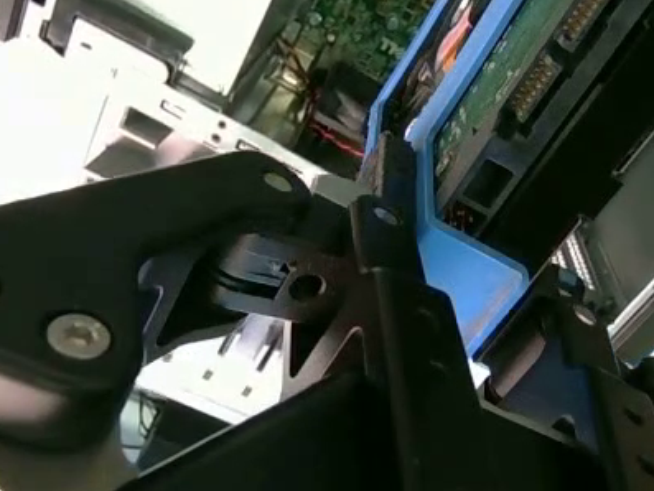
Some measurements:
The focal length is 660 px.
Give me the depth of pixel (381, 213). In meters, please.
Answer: 0.120 m
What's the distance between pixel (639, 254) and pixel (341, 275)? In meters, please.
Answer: 0.301 m
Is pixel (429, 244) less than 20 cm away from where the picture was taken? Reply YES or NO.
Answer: YES
